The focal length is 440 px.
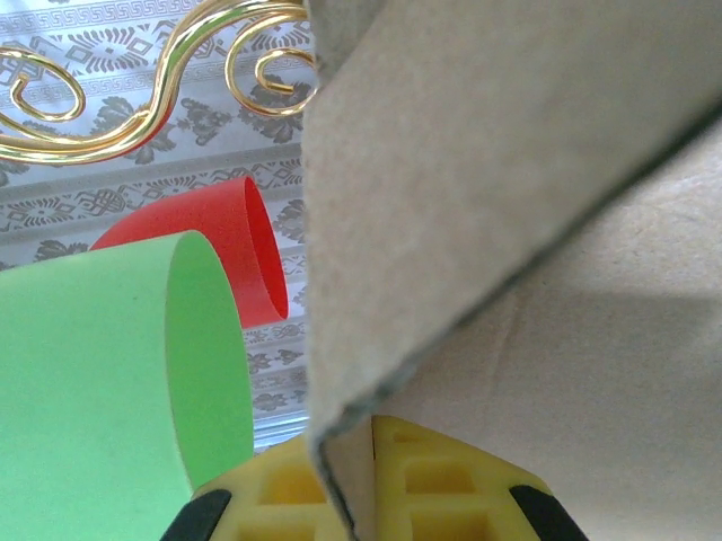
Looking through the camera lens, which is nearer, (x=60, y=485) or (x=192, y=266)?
(x=60, y=485)

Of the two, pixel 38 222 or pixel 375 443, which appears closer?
pixel 375 443

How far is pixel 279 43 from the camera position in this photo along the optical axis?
365 millimetres

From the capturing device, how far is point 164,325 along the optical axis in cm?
9.5

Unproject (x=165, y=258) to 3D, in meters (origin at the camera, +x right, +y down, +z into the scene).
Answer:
(-0.049, -0.003, 0.107)

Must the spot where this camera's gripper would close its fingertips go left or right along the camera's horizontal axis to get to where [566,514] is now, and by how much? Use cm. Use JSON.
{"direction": "right", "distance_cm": 2.5}

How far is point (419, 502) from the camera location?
60 millimetres

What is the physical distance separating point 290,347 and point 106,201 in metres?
0.354

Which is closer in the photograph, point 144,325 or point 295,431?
point 144,325

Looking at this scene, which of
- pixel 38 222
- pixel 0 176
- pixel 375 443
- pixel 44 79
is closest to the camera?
pixel 375 443

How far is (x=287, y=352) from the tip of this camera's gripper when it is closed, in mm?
641

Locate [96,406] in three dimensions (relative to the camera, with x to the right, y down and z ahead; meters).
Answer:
(-0.054, 0.028, 0.088)

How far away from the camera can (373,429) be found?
8.2 centimetres

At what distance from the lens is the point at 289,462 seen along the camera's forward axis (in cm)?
7.2

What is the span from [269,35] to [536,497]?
15.28 inches

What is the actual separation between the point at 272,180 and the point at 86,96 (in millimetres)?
177

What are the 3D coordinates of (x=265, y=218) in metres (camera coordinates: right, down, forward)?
(-0.062, -0.033, 0.275)

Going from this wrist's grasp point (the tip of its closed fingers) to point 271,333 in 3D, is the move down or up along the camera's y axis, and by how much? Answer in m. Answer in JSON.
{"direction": "down", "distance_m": 0.060}

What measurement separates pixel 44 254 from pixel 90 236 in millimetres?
59

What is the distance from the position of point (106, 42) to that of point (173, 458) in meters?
0.370

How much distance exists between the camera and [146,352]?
9.1 centimetres

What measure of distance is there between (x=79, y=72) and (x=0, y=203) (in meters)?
0.171

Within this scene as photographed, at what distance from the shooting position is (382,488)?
0.208 feet

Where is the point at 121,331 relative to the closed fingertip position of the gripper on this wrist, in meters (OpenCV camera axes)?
(-0.053, -0.022, 0.000)

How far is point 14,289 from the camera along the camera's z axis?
10.3 cm

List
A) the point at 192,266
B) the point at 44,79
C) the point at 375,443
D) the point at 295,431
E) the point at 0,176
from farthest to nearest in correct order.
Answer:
the point at 295,431 → the point at 0,176 → the point at 44,79 → the point at 192,266 → the point at 375,443

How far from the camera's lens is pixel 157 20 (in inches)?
13.29
